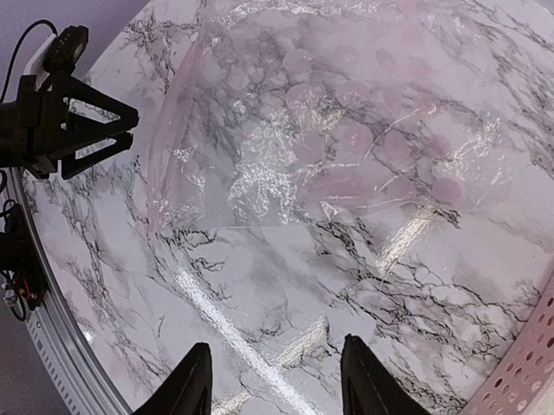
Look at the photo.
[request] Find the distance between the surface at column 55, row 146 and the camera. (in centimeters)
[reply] 17.3 cm
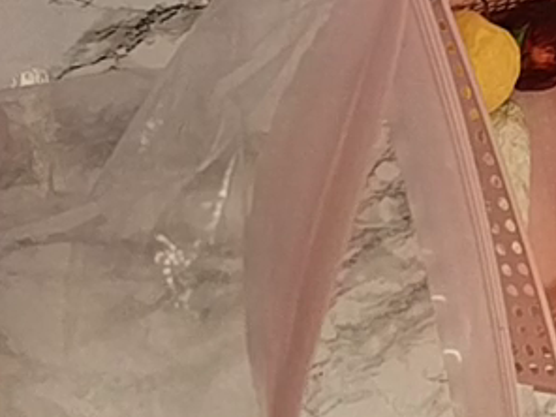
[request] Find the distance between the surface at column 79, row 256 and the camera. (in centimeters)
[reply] 33.0 cm
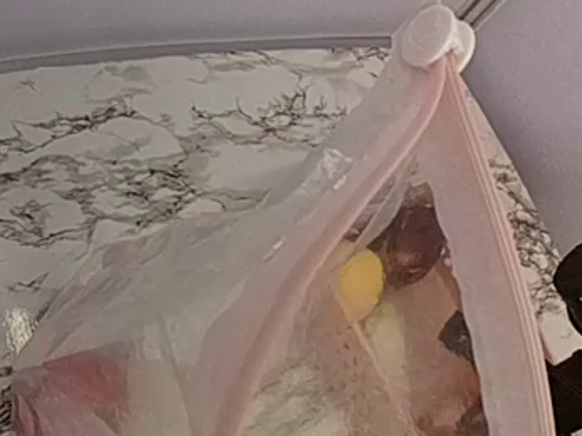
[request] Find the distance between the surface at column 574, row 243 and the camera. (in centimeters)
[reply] 76.5 cm
